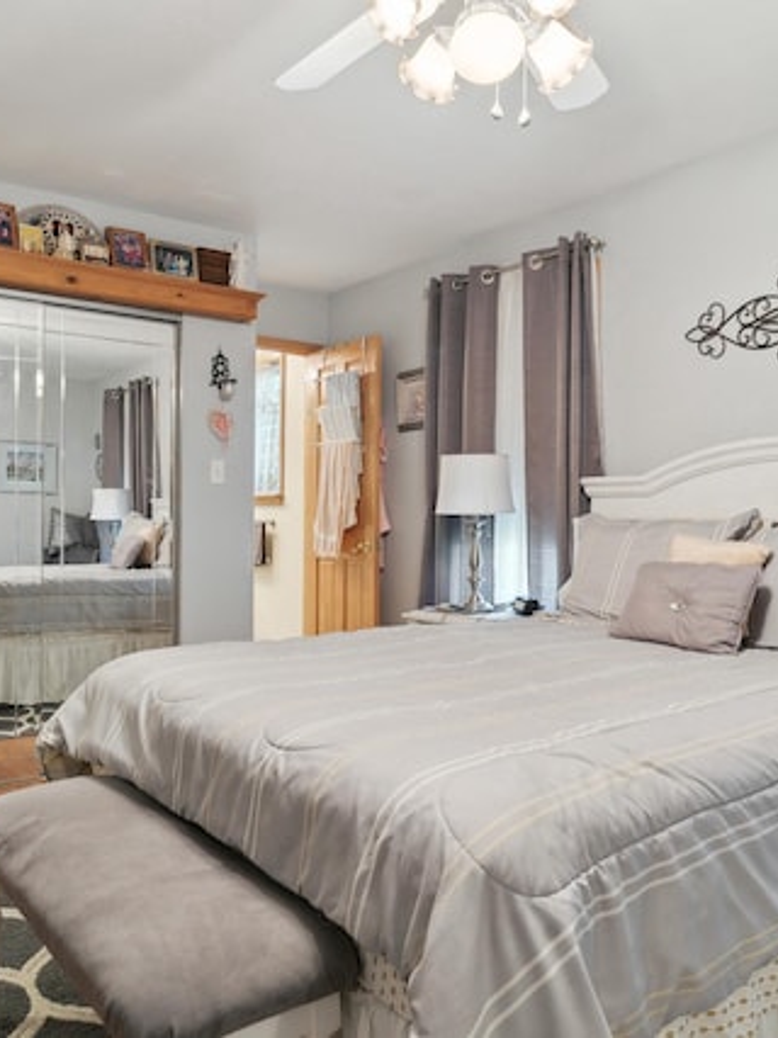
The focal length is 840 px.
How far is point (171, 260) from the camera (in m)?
3.988
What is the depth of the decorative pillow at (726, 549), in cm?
262.7
